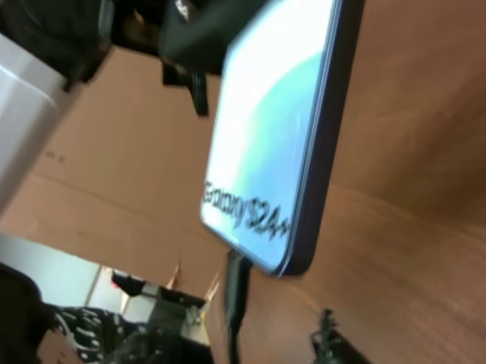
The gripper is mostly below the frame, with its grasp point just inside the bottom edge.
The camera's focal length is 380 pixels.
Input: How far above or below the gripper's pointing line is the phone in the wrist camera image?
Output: Up: 2.5 in
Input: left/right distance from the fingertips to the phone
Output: Right: 0.5 in
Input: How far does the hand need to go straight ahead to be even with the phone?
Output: 1.4 in
